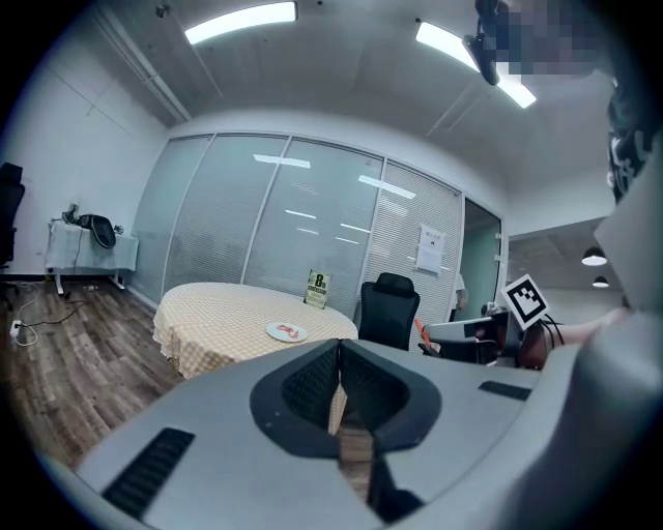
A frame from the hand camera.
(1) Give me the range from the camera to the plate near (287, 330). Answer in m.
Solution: approx. 0.56m
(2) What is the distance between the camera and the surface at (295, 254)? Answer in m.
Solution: approx. 1.41m
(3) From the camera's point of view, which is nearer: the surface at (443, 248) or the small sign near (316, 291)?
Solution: the small sign near (316, 291)
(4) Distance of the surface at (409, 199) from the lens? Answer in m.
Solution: approx. 1.52m
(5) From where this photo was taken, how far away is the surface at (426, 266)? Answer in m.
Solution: approx. 1.50m
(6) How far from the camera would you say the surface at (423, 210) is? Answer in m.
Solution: approx. 1.53m
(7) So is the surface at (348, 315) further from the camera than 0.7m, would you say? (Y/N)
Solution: Y
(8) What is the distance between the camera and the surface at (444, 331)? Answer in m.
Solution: approx. 0.19m
